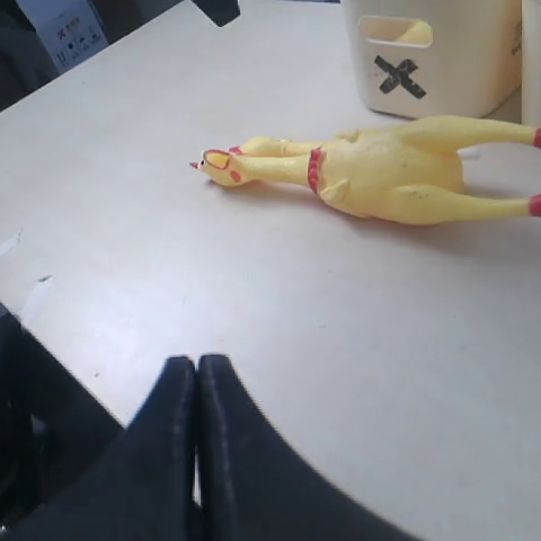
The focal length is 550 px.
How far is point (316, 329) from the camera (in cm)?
44.6
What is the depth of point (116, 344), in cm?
49.8
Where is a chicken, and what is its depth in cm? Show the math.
Position in the image: (397, 174)
Edge pixels: (374, 128), (378, 217)
Span in the image = √((378 - 374)² + (217 - 128)²) = 89 px
True span ≈ 7.8 cm
Depth = focal length · true span / span in the image = 550 · 7.8 / 89 = 48.2 cm
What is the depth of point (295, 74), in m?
0.774
